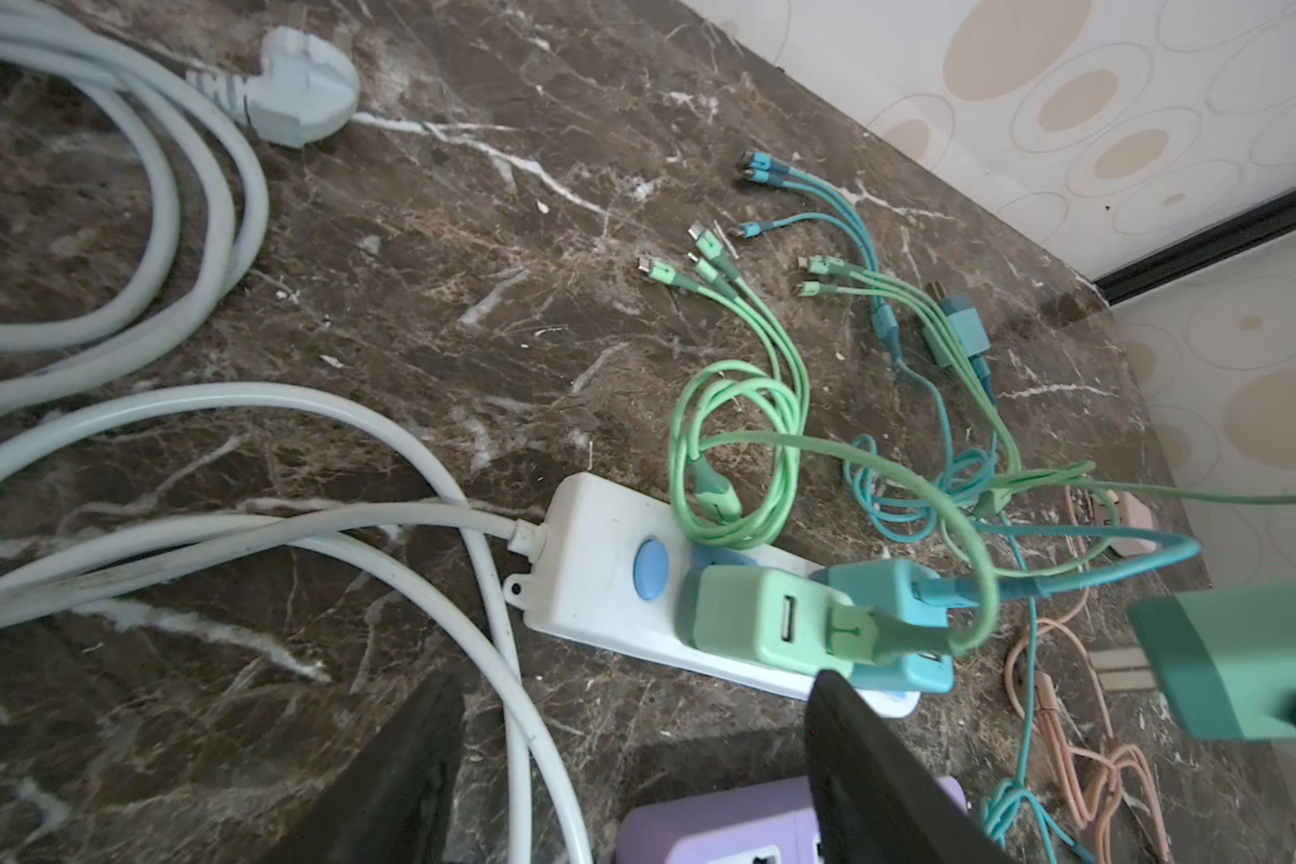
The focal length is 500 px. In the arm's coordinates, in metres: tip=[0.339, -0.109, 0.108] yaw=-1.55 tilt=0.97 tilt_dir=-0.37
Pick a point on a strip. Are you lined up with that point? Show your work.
Strip: pixel (602, 574)
Spot straight below the gripper: (501, 682)
Offset right in the image ≈ 0.028 m
Offset up in the image ≈ 0.031 m
Image right, in the arm's axes = (cos(yaw), sin(yaw)) = (cos(-1.55), sin(-1.55)) = (0.021, -1.000)
Image up, in the arm's axes = (-sin(yaw), cos(yaw)) = (1.000, 0.021)
Move = offset right × image right + offset up × image up = 0.028 × (0.021, -1.000) + 0.031 × (1.000, 0.021) = (0.032, -0.027) m
Target = tip + move = (0.339, -0.109) + (0.032, -0.027) = (0.371, -0.136) m
Length of the move = √(0.032² + (-0.027)²) = 0.042 m
Lined up (within 0.02 m)? 0.042 ≥ 0.02, so no
